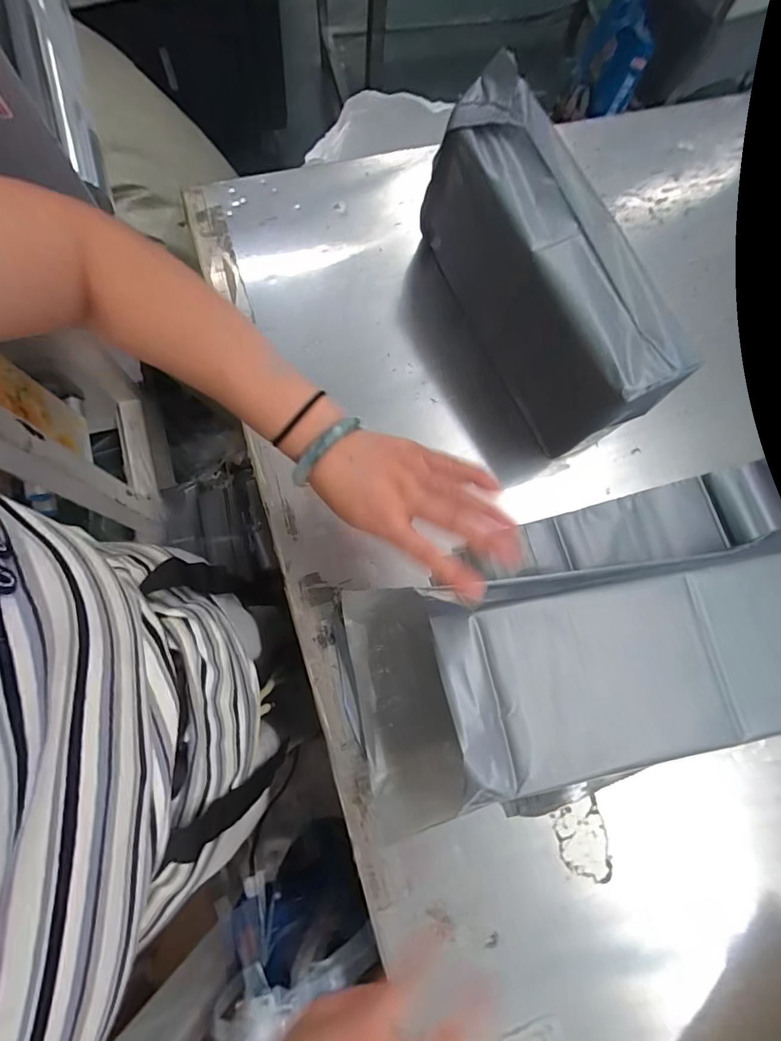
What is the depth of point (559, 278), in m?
0.384
